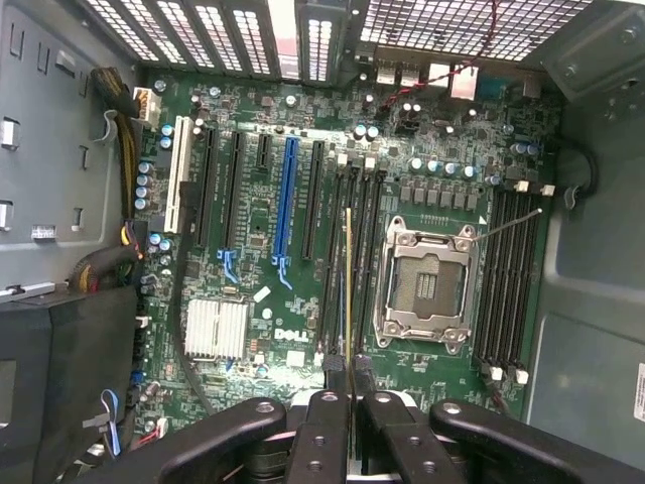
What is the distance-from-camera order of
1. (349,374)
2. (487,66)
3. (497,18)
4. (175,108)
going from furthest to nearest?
(175,108)
(487,66)
(497,18)
(349,374)

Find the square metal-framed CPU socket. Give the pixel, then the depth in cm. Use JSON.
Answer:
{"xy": [425, 287], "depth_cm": 30.8}

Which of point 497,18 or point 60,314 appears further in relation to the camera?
point 497,18

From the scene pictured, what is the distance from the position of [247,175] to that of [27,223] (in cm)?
14.6

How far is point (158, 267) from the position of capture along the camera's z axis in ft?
1.002

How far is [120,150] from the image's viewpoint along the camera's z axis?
285mm

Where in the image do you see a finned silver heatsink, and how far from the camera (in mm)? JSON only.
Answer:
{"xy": [216, 329], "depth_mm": 301}

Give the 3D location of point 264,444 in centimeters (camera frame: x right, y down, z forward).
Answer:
(-1.4, 4.7, 9.5)

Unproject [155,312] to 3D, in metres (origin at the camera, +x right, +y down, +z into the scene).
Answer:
(-0.129, 0.050, 0.307)

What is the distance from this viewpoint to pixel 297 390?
0.311m

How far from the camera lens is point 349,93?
0.305 metres

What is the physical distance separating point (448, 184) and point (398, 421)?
0.798 ft

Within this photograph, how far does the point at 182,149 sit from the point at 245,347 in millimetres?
156

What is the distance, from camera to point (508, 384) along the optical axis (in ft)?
1.034

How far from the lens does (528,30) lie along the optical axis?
228 mm

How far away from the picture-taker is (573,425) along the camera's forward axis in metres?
0.263

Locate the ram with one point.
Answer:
(350, 292)

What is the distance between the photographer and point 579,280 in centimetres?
27.4

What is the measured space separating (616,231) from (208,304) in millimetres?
282

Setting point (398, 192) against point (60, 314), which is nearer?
point (60, 314)
